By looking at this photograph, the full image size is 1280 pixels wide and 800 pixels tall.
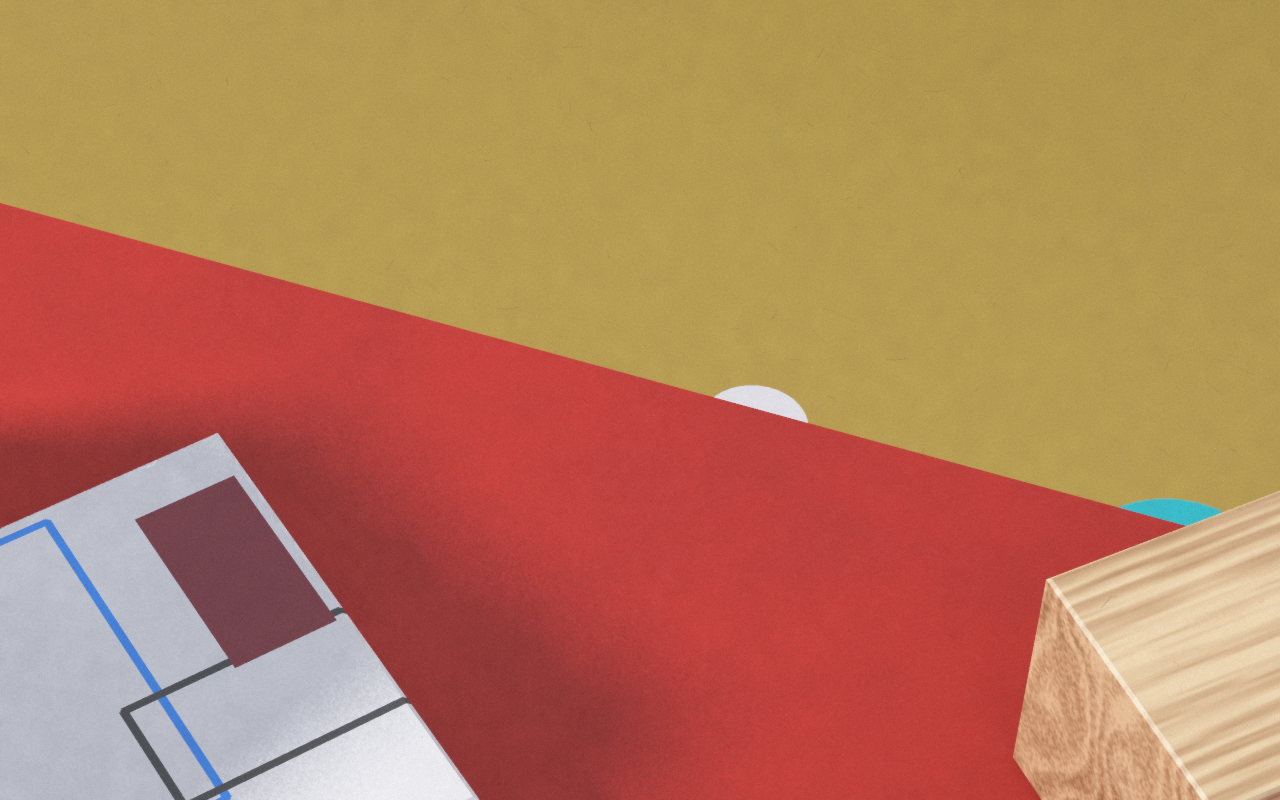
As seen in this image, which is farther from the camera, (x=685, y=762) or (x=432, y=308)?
(x=432, y=308)

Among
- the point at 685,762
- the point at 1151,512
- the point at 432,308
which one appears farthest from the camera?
the point at 432,308

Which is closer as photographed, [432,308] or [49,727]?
[49,727]

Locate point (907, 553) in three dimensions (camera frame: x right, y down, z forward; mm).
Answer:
(45, 26, 550)

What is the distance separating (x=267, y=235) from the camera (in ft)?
6.556

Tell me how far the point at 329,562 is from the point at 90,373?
0.201 feet

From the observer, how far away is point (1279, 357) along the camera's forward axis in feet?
6.395

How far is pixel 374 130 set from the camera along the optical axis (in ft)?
6.764

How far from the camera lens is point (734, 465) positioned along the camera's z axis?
56.2 centimetres

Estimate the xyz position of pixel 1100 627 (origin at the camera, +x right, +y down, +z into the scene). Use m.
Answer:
(0.068, 0.034, 0.480)

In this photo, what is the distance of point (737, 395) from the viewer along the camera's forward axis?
88.9cm

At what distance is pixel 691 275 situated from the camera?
198.4 cm

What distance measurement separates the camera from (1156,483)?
1881 mm

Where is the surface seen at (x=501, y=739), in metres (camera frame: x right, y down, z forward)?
(-0.022, 0.055, 0.522)

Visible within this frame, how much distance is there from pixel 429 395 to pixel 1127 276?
1.462 meters

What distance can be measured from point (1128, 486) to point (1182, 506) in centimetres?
103.3

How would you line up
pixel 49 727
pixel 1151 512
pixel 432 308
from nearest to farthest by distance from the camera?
pixel 49 727 → pixel 1151 512 → pixel 432 308

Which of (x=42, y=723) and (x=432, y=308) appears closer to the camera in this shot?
(x=42, y=723)

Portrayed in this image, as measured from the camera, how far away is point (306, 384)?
0.572 metres

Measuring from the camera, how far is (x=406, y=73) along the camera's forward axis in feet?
6.881

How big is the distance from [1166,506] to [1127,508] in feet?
0.034

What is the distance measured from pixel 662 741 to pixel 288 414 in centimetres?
9.5

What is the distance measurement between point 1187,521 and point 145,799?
433 millimetres
